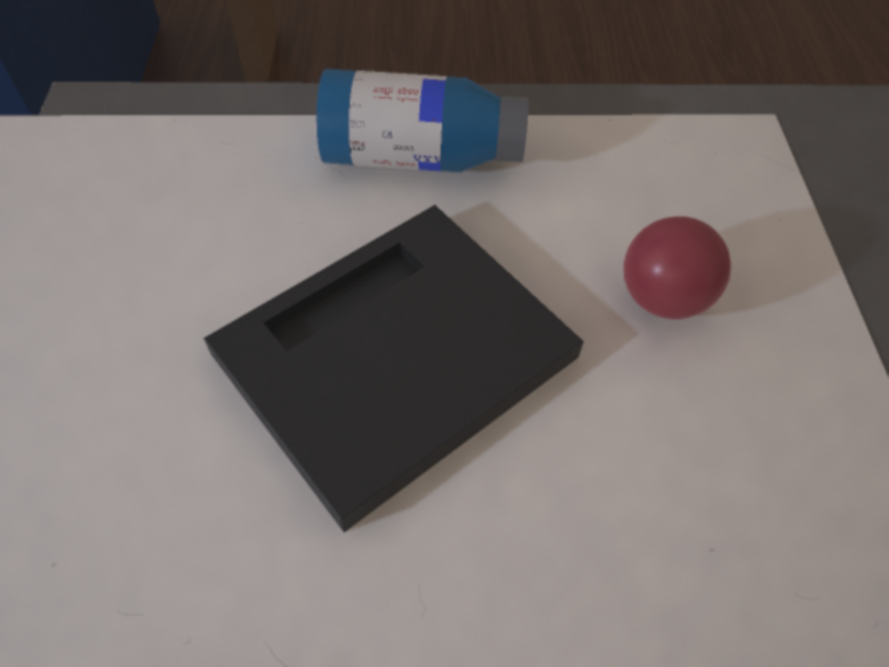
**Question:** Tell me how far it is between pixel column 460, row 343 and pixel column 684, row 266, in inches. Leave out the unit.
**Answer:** 4

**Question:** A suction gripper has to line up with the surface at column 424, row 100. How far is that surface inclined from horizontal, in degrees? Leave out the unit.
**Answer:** 23

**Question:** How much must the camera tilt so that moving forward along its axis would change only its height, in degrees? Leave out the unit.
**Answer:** 34

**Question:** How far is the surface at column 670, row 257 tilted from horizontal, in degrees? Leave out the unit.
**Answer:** 36

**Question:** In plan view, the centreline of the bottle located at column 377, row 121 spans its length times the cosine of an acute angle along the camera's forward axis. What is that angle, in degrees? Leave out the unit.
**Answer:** 88

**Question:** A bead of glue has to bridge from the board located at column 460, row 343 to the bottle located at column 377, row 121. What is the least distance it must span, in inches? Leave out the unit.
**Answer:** 1

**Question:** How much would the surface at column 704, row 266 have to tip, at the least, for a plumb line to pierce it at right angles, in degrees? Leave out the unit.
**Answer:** 39

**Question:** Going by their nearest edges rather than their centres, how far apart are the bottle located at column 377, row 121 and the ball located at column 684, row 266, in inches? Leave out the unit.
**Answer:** 3

